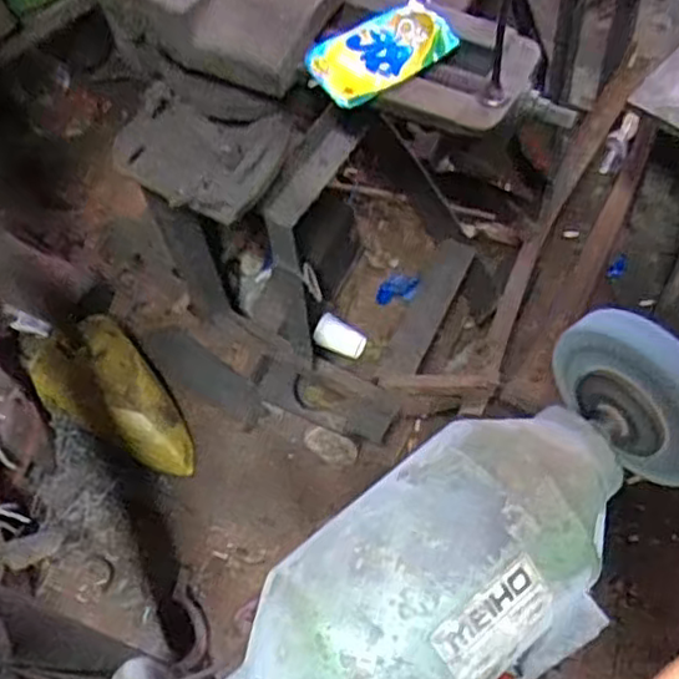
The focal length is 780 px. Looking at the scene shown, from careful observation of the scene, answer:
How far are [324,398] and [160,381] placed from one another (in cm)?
38.3

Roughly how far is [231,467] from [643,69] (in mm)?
1499

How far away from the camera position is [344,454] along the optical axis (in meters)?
1.580

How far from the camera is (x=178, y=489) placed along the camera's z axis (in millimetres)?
1595

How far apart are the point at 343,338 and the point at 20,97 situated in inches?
53.62

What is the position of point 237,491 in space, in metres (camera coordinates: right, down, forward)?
(-0.209, 0.314, 1.598)

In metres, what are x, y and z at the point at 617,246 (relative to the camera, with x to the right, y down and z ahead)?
(0.664, -0.222, 1.838)

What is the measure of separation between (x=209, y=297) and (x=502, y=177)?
0.841 m

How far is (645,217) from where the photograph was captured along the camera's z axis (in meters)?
1.756

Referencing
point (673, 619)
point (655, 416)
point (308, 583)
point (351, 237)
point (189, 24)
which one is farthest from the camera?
point (351, 237)

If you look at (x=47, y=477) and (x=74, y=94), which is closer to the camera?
(x=47, y=477)

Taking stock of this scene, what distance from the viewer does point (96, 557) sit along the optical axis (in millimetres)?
1518

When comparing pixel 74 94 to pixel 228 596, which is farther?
pixel 74 94

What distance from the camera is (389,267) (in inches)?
73.42

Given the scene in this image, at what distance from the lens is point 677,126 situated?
4.222 feet

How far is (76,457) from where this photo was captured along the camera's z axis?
1.677 m

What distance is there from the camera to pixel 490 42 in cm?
99.6

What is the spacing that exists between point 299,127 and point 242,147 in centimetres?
8.8

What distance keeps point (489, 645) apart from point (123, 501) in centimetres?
130.8

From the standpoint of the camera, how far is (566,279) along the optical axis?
6.058 feet

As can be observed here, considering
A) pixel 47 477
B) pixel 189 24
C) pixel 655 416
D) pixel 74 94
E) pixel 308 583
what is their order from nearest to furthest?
pixel 308 583, pixel 655 416, pixel 189 24, pixel 47 477, pixel 74 94

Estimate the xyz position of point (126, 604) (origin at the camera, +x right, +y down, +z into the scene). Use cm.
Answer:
(-39.8, 49.8, 145.5)

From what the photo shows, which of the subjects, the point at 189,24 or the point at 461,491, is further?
the point at 189,24
